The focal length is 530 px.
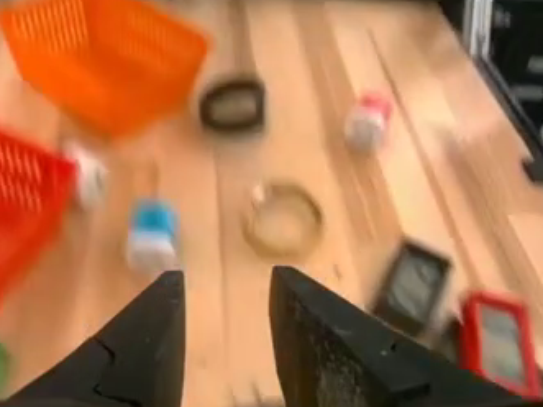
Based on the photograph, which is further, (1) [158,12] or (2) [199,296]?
(1) [158,12]

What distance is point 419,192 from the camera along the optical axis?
0.43m

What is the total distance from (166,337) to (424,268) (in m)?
0.32

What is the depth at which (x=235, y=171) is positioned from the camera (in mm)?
410

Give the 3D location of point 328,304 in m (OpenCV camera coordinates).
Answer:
(0.009, 0.016, 0.090)

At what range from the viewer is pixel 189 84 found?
0.43 metres

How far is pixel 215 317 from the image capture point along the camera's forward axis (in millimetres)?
322

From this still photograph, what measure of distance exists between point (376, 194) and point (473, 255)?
7.9 centimetres

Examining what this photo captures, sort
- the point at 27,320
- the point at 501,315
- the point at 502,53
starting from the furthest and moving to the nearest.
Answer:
the point at 502,53 > the point at 501,315 > the point at 27,320

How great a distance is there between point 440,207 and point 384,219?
0.163 ft

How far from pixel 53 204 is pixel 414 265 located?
0.773 feet

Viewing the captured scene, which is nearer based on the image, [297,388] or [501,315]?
[297,388]

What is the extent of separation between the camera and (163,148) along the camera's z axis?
411mm

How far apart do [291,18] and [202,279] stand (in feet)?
1.16

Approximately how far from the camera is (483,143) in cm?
49.4

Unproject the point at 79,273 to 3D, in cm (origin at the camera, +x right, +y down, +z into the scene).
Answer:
(-12.1, 4.4, 32.2)

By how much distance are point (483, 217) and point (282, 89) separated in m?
0.20

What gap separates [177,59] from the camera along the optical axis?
446 millimetres

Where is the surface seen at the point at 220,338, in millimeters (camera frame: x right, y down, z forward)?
(-31, 80, 314)

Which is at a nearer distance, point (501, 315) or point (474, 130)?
point (501, 315)

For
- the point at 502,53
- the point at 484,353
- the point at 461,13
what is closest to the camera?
the point at 484,353

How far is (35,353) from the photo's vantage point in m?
0.28

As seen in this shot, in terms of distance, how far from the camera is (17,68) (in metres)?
0.42
